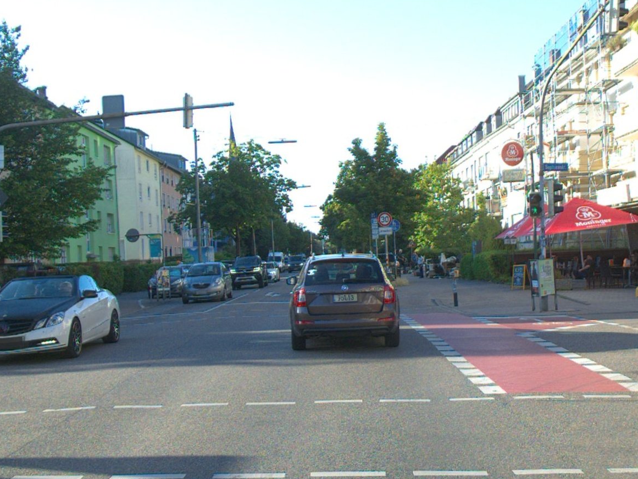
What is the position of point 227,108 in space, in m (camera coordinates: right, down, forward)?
(-2.51, -3.45, 24.73)

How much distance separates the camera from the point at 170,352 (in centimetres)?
1445

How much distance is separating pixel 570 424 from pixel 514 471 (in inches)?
68.3

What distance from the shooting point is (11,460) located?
268 inches

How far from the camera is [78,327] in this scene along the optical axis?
1484cm

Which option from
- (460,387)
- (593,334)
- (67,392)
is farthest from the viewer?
(593,334)

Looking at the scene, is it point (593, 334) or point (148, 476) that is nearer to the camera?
point (148, 476)

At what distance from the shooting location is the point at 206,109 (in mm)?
24699

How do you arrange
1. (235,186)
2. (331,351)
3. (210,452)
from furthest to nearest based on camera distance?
1. (235,186)
2. (331,351)
3. (210,452)

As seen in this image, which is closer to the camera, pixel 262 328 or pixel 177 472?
pixel 177 472

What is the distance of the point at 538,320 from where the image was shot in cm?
1824

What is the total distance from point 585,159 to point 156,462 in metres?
41.5

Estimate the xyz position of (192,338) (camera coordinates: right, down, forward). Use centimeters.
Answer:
(-243, 181, 1711)

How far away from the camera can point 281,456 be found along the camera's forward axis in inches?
266

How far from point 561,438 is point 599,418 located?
2.93 feet

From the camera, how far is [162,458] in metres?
6.74

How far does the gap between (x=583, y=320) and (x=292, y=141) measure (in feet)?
117

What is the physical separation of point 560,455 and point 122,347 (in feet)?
35.8

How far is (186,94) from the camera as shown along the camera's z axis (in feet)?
80.7

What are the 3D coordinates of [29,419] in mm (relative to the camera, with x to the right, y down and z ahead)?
(-2781, 1651, 8617)

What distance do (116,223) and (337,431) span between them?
2874 inches

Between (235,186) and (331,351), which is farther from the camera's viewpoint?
(235,186)

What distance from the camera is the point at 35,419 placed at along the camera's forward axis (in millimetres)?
8556
